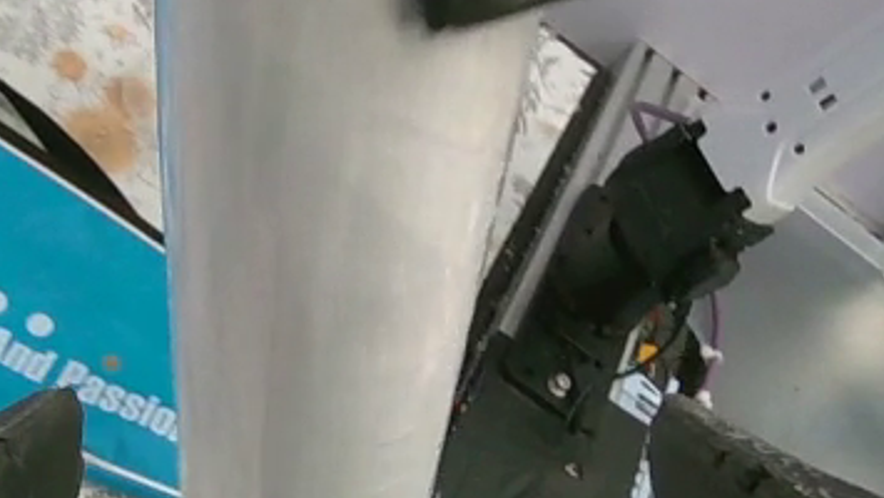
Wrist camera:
Tell me the gap between the fingertips and the white tube at 334,138. In centimeters, please.
Roughly 4.3 centimeters.
